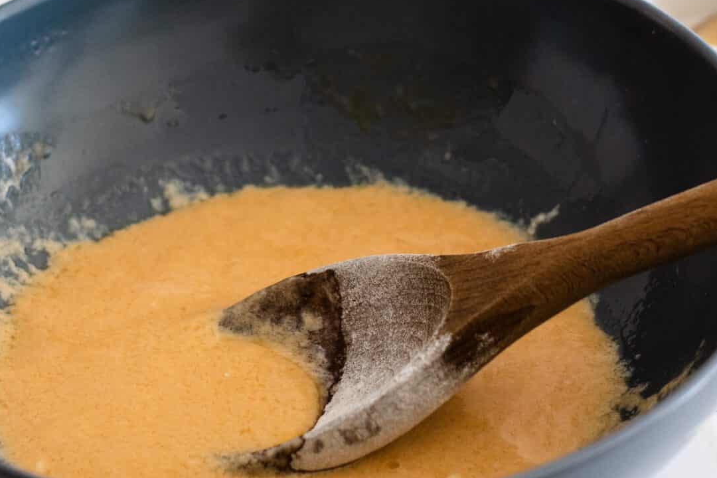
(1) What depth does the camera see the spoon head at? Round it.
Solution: 21 inches
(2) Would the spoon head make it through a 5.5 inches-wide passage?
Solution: Yes
